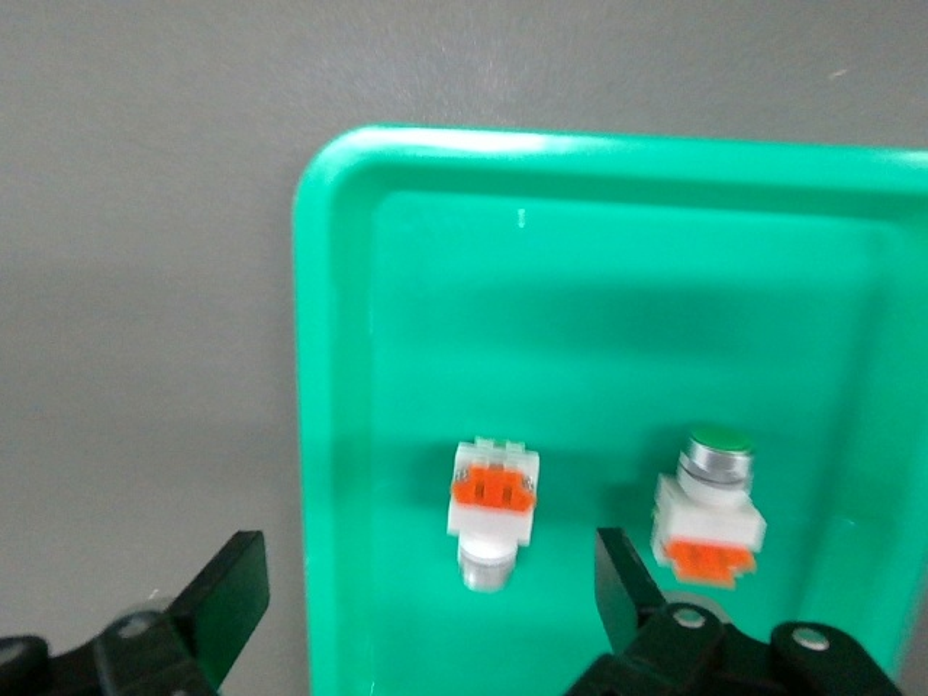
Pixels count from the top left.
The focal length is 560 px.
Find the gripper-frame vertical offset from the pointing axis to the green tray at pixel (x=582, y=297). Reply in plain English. Go 7.9 cm up.
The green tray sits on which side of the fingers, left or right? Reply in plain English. right
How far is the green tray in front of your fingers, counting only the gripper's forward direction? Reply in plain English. 8.4 cm along the approach axis.
